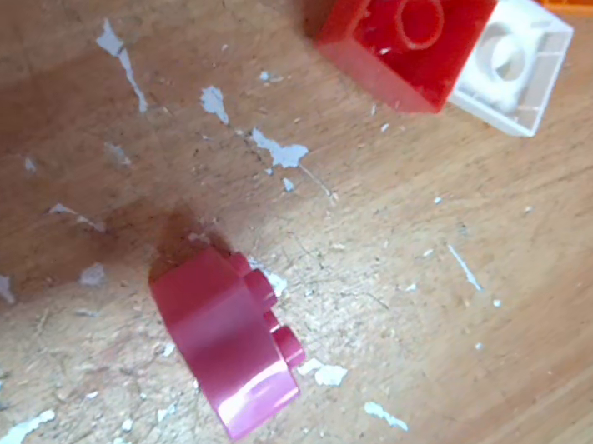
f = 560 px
Checking: how far is point 209,138 from point 531,328 (inches)? A rough figure will do.
5
Which is closer to the camera if you compare point 324,238 and point 13,192?
point 13,192
What depth does the camera see point 289,192 at (inches)? A rough figure will do.
6
Find the distance between point 157,6 and point 134,346. Answer in inches. A rough figure will do.
3
Point 289,192 is how far from point 13,192 (inches)? A rough figure will do.
3
If you measured from the camera, would point 531,328 or point 157,6 be closer?
point 157,6
What's the depth to point 209,138 (inches)? A rough figure will do.
6
